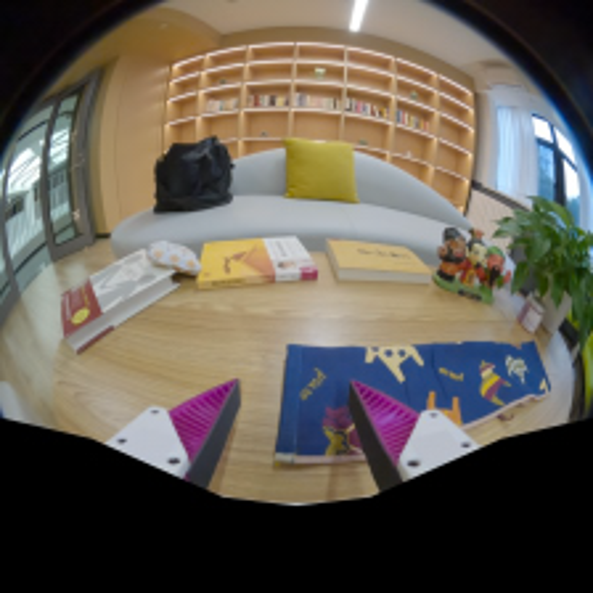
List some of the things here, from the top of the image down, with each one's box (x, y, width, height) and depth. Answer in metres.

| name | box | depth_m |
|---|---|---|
| black bag | [154, 135, 79, 79] | 0.774 |
| yellow cushion | [283, 138, 74, 66] | 1.106 |
| light gray sofa | [111, 148, 360, 119] | 1.252 |
| colorful figurine | [432, 228, 79, 76] | 0.390 |
| yellow book | [196, 236, 122, 53] | 0.419 |
| yellow book | [326, 238, 106, 45] | 0.417 |
| white patterned pouch | [148, 241, 53, 34] | 0.323 |
| blue patterned cloth | [275, 342, 276, 121] | 0.218 |

